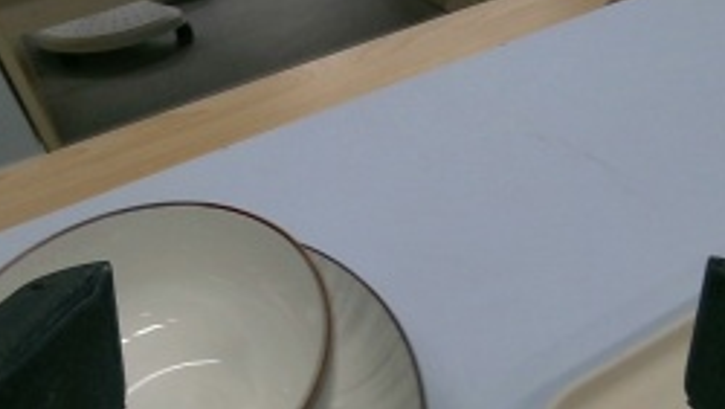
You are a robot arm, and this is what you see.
1. Relative to the camera, is the spot at (68, 56) farther off than the bowl @ (158, 349)?
yes
2. Relative to the camera, is the spot at (479, 274) farther off than the spot at (485, 102)?
no
3. Relative to the camera, is the spot at (651, 314) farther off than the spot at (610, 53)?
no
